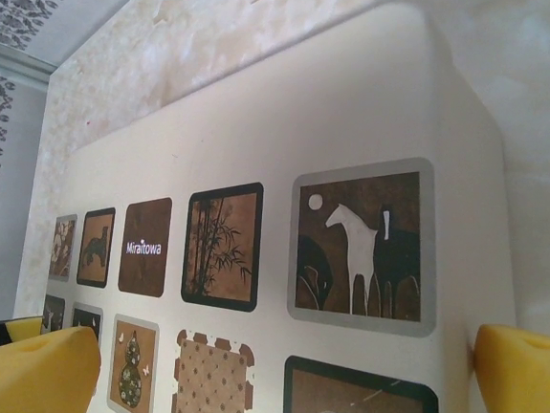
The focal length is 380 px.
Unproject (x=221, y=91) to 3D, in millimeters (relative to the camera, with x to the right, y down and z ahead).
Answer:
(-20, -44, 143)

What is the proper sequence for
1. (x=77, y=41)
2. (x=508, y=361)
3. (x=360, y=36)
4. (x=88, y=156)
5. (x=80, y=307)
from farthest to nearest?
(x=77, y=41) → (x=88, y=156) → (x=80, y=307) → (x=360, y=36) → (x=508, y=361)

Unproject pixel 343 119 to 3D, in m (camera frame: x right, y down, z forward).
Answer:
(0.019, -0.023, 0.100)

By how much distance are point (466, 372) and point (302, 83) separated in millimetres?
88

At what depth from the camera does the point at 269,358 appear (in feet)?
0.341

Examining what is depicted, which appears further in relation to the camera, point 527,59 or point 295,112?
point 527,59

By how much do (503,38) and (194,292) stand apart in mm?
162

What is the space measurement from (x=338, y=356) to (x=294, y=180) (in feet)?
0.158

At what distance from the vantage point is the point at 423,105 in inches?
3.38

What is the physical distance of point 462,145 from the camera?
0.322 feet

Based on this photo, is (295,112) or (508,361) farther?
(295,112)

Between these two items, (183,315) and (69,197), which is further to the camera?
(69,197)

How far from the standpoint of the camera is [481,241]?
4.19 inches

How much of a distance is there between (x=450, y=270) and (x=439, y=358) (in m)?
0.019

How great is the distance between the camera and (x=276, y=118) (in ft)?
0.387

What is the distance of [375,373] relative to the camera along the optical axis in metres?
0.083

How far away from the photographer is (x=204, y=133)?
145 millimetres

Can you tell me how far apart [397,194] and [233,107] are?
72mm

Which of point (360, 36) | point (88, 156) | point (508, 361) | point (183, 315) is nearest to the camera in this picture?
point (508, 361)

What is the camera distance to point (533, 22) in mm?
148

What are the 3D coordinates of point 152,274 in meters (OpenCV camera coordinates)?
(-0.050, 0.028, 0.153)

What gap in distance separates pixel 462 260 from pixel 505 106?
9.5 centimetres

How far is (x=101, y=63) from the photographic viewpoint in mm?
471
